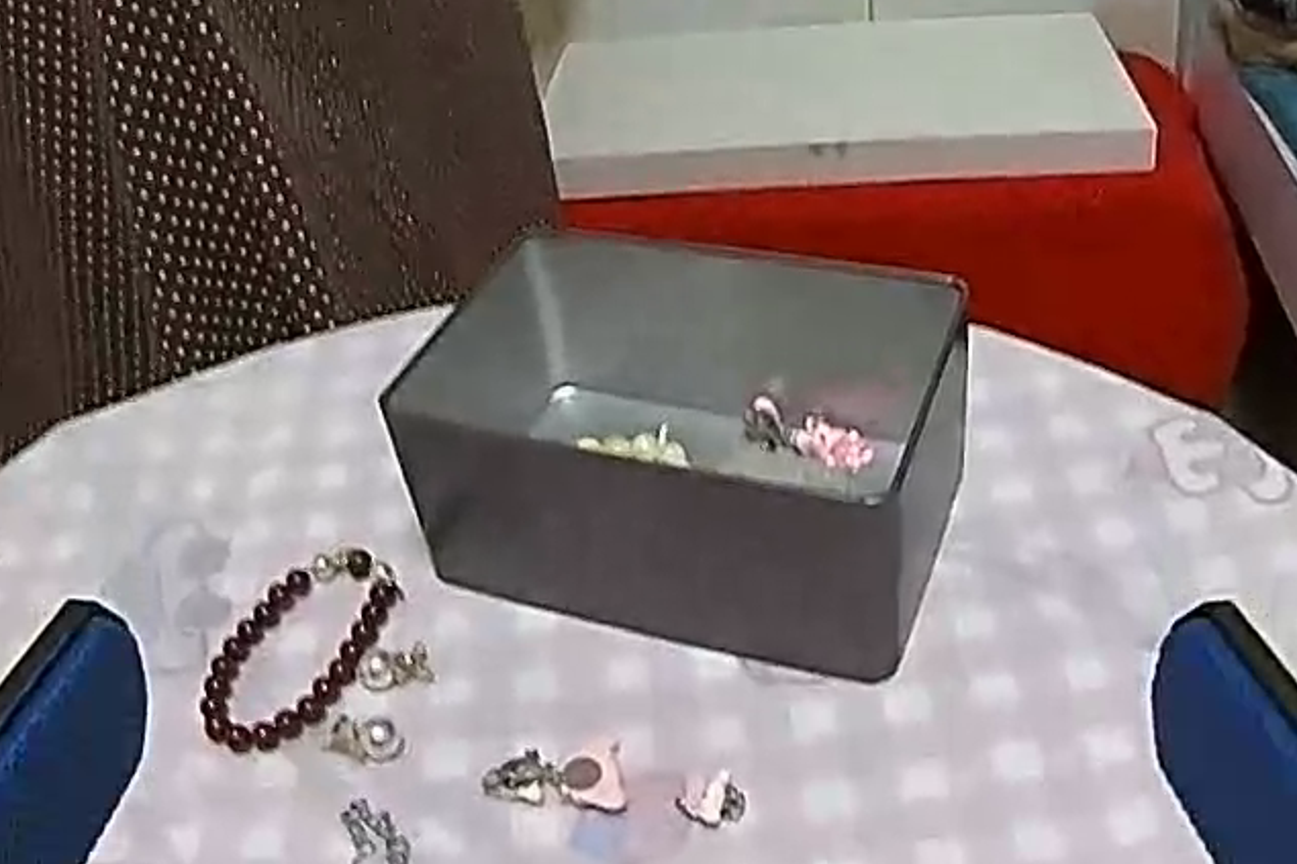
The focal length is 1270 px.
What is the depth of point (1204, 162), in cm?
121.1
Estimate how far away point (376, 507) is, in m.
0.399
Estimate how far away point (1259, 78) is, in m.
1.164
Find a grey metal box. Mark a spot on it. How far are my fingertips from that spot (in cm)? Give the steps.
Where the fingertips would meet: at (657, 609), depth ≈ 12.9 cm
Grey metal box: at (777, 558), depth ≈ 30.3 cm
Ahead = object depth - fingertip depth = 30.3 - 12.9 = 17.4 cm
Right of the fingertips ≈ 3.1 cm
Down from the fingertips ≈ 3.6 cm
Total distance = √(ahead² + right² + down²) = √(17.4² + 3.1² + 3.6²) = 18.0 cm
